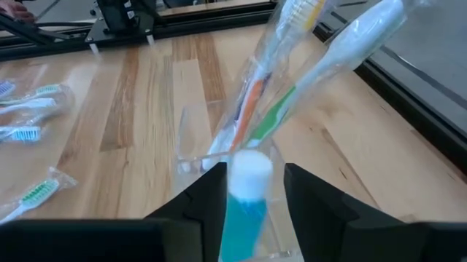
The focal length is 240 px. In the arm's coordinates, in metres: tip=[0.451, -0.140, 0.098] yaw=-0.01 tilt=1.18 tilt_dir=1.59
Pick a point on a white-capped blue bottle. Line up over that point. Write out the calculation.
White-capped blue bottle: pixel (250, 166)
Where the gripper would land: (256, 202)
Offset right in the picture ~ -0.002 m
Offset up in the picture ~ 0.013 m
Picture right, in the arm's axes = (cos(yaw), sin(yaw)) = (cos(-0.01), sin(-0.01)) = (1.000, -0.010)
Picture up, in the arm's axes = (-sin(yaw), cos(yaw)) = (0.010, 1.000)
Move = offset right * picture right + offset up * picture up = -0.002 * (1.000, -0.010) + 0.013 * (0.010, 1.000) = (-0.002, 0.013) m
Goal = tip + move = (0.451, -0.140) + (-0.002, 0.013) = (0.449, -0.127) m
Distance to move = sqrt((-0.002)**2 + 0.013**2) = 0.013 m
Lined up before moving (within 0.02 m)? 0.013 < 0.02, so yes
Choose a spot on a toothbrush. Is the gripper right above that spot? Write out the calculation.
Toothbrush: pixel (363, 36)
Where the gripper would land: (256, 202)
Offset right in the picture ~ 0.048 m
Offset up in the picture ~ 0.033 m
Picture right, in the arm's axes = (cos(yaw), sin(yaw)) = (cos(-0.01), sin(-0.01)) = (1.000, -0.010)
Picture up, in the arm's axes = (-sin(yaw), cos(yaw)) = (0.010, 1.000)
Move = offset right * picture right + offset up * picture up = 0.048 * (1.000, -0.010) + 0.033 * (0.010, 1.000) = (0.048, 0.033) m
Goal = tip + move = (0.451, -0.140) + (0.048, 0.033) = (0.499, -0.107) m
Distance to move = sqrt(0.048**2 + 0.033**2) = 0.058 m
Lined up (within 0.02 m)? 0.058 >= 0.02, so no
